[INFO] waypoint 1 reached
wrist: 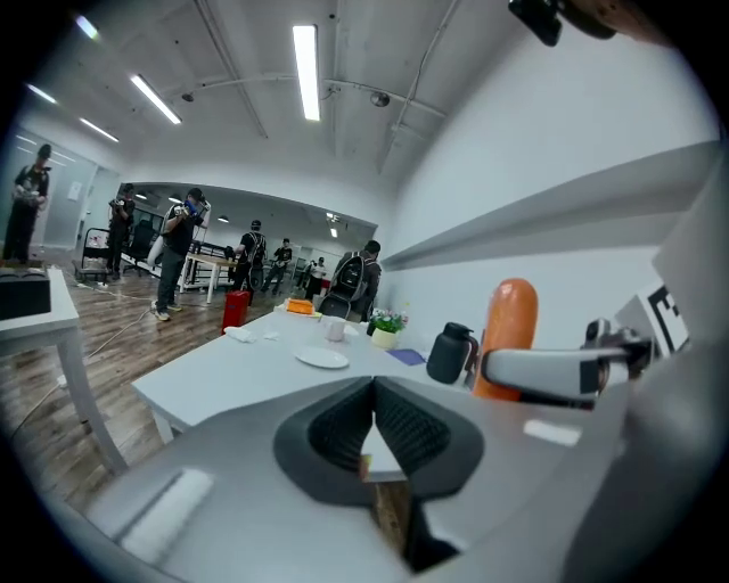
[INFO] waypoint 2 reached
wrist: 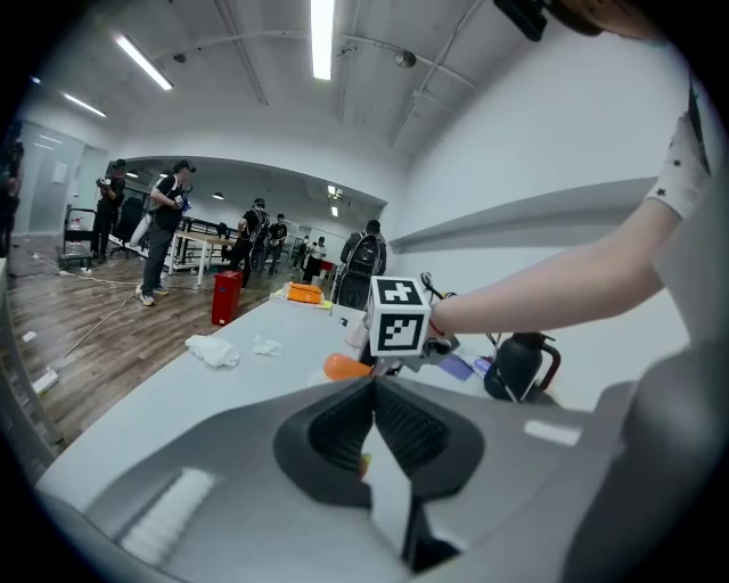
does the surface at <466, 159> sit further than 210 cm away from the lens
No.

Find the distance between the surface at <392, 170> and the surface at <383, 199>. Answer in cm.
About 57 cm.

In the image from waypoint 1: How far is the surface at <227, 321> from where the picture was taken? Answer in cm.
About 160 cm.

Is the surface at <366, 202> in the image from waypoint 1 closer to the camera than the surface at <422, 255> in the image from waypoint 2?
No.

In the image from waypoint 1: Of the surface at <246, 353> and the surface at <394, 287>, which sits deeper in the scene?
The surface at <394, 287>.

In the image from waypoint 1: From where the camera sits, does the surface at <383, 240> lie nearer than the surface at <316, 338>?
No.

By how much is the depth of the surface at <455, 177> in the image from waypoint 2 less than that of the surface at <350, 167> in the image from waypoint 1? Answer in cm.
157 cm.

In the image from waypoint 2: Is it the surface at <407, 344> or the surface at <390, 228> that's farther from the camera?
The surface at <390, 228>.

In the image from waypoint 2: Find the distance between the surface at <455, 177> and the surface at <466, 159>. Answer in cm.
About 17 cm.

